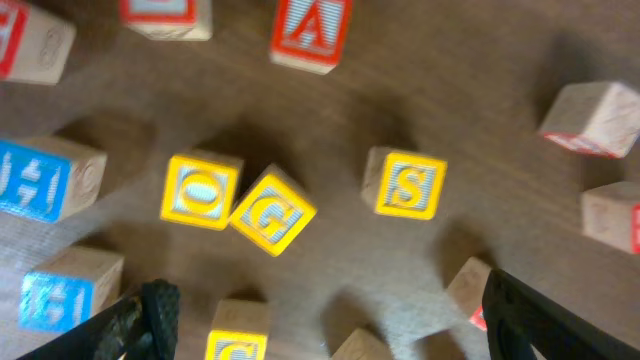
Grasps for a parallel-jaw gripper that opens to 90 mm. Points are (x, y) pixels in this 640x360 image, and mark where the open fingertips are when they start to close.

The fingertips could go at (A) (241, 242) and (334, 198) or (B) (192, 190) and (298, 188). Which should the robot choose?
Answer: A

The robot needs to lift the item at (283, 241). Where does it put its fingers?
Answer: [[228, 236], [264, 140]]

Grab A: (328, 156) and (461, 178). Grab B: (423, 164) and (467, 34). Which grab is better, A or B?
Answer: A

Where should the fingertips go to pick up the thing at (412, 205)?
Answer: [[354, 208], [435, 145]]

